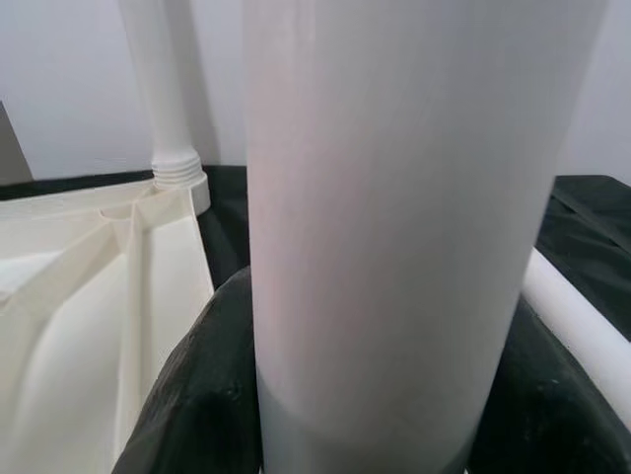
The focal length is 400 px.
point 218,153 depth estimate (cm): 54.1
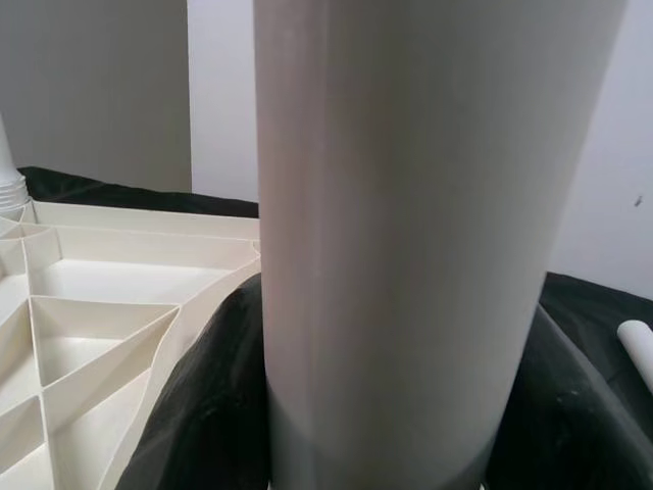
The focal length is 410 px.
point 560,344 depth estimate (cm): 6.0
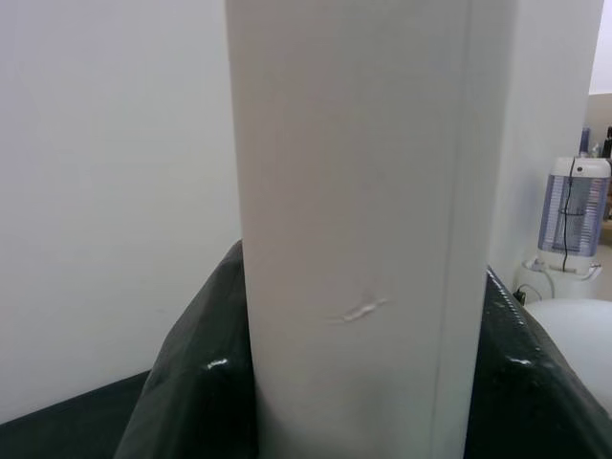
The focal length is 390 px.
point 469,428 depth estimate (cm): 6.2
